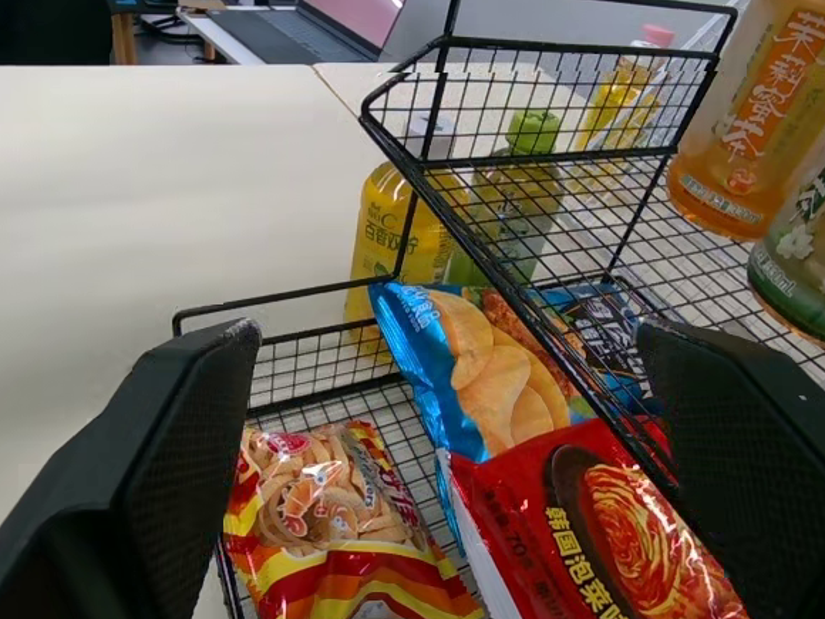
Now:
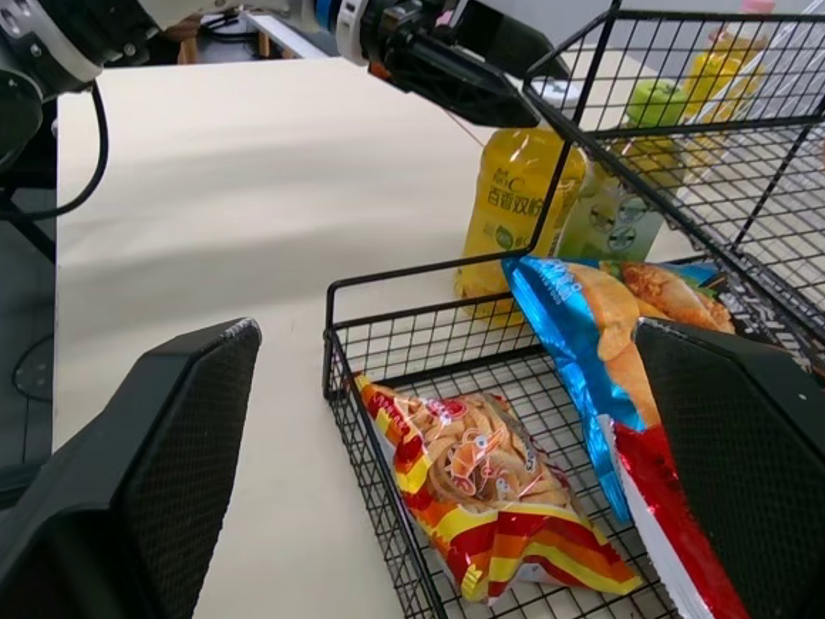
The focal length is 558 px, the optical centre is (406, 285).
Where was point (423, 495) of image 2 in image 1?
[250, 539]
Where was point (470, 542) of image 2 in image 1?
[290, 589]
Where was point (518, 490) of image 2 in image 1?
[356, 527]
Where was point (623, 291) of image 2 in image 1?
[480, 318]
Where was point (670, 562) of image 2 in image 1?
[495, 600]
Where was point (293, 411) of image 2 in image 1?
hidden
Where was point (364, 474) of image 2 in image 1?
hidden
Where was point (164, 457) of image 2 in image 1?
on the gripper
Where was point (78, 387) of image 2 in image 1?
out of view
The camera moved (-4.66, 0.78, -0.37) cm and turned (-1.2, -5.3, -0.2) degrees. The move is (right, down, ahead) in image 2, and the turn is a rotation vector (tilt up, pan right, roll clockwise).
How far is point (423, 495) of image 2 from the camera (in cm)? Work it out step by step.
In image 1: (250, 539)
Lens distortion: small
With the camera's turn undone = (250, 539) rotated by (1.2, 5.3, 0.2) degrees = (305, 519)
Parallax in x = 305 - 423 = -118 px
Pixels from centre = 305 - 406 = -101 px
Depth = (focal length * move right - pixels from centre * move ahead) / parallax = (558 * (-4.66) - (-101) * (-0.37)) / (-118) = (-2600.28 - 37.37) / (-118) = -2637.65 / (-118) = 22.4 cm
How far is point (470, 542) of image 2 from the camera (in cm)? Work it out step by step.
In image 1: (290, 589)
Lens distortion: small
With the camera's turn undone = (290, 589) rotated by (1.2, 5.3, 0.2) degrees = (343, 569)
Parallax in x = 343 - 470 = -127 px
Pixels from centre = 343 - 406 = -63 px
Depth = (focal length * move right - pixels from centre * move ahead) / parallax = (558 * (-4.66) - (-63) * (-0.37)) / (-127) = (-2600.28 - 23.31) / (-127) = -2623.59 / (-127) = 20.7 cm
